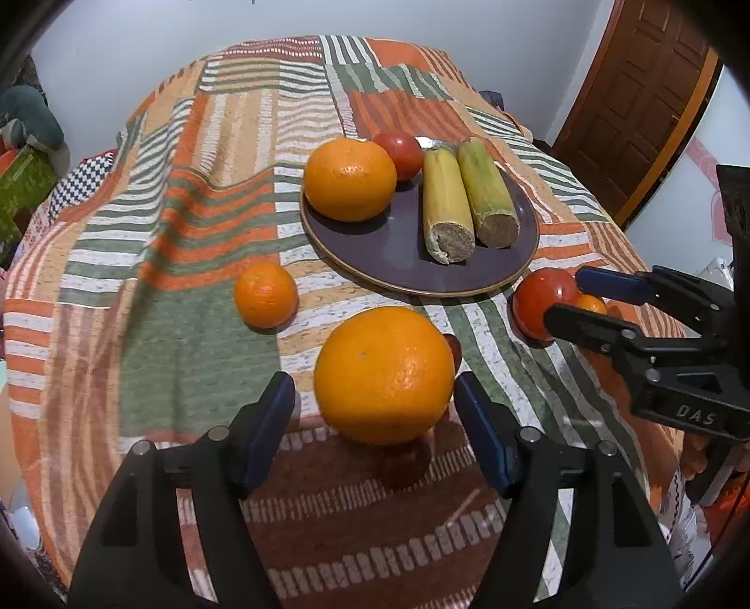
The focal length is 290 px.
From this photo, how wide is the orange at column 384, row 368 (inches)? Somewhere near 2.3 inches.
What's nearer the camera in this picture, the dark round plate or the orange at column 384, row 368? It's the orange.
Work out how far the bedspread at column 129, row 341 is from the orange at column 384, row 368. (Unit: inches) 6.2 inches
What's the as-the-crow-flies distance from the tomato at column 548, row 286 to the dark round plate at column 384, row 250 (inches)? Approximately 4.3 inches.
